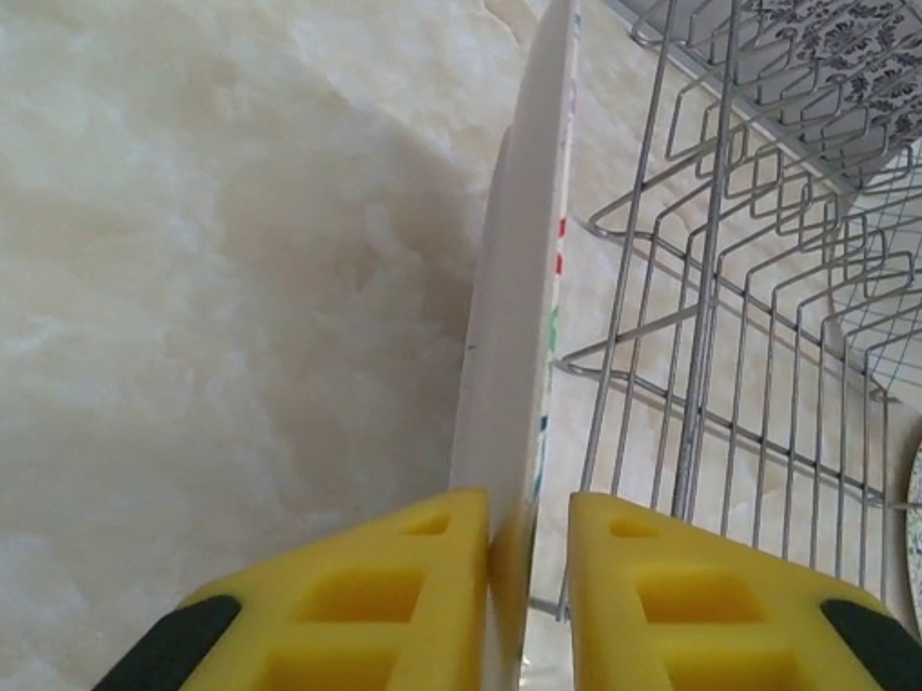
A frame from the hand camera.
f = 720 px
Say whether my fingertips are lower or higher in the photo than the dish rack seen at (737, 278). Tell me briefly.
The fingertips are lower in the photo.
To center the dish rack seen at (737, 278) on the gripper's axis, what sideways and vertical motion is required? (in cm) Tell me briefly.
Shift 13.4 centimetres right and 13.8 centimetres down.
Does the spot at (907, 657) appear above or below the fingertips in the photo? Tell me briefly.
In the photo, the spot at (907, 657) is below the fingertips.
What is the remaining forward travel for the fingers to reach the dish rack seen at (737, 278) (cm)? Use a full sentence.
The axial distance from the jaws to the dish rack seen at (737, 278) is 34.3 centimetres.
